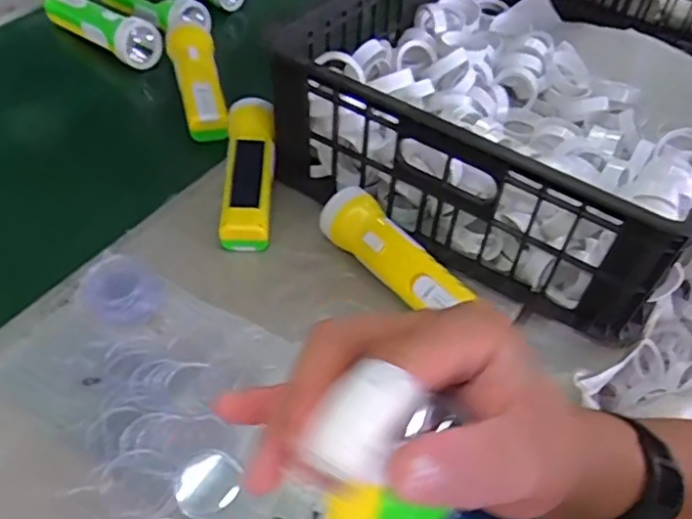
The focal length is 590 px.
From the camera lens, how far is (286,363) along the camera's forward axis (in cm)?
45.4

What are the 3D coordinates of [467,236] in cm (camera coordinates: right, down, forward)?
(11.3, -1.8, 54.5)

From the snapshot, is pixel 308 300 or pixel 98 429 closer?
pixel 98 429

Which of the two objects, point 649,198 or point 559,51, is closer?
point 649,198

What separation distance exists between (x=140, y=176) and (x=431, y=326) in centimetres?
104.7

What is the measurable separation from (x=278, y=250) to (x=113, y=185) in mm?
707

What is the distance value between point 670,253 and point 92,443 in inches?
16.78

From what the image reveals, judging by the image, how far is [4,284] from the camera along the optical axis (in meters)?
1.201

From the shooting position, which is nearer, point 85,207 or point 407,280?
point 407,280

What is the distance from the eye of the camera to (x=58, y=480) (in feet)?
1.250

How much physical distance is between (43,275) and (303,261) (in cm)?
86.9

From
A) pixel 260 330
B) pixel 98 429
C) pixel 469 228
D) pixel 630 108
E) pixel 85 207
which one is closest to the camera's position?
pixel 98 429

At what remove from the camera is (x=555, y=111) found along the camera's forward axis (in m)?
0.689

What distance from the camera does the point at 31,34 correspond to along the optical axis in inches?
39.48

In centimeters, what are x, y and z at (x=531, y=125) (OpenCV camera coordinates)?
(21.0, -14.6, 68.3)

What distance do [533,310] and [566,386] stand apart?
0.087m

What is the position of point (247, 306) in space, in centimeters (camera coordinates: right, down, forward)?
(-8.1, 4.2, 49.9)

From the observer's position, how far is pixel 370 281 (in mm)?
519

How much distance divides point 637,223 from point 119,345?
0.388 m

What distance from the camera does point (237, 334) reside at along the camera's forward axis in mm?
470

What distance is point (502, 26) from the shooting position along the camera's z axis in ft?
2.660

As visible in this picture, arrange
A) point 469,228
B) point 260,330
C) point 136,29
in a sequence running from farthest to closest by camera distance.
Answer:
point 136,29, point 469,228, point 260,330

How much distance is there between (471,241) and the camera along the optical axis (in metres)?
0.546
